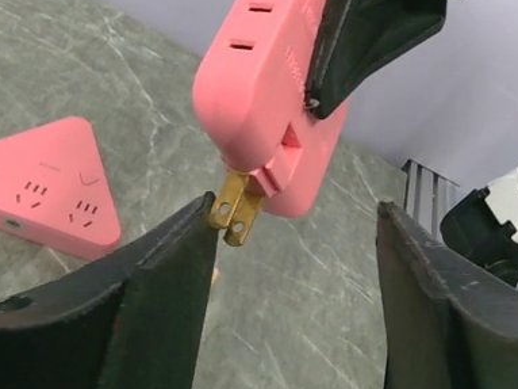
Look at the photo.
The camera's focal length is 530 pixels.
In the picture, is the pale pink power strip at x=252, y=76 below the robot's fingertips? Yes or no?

no

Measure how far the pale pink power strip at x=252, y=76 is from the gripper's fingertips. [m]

0.044

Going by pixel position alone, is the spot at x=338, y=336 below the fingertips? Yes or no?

yes

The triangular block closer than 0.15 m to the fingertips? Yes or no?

no

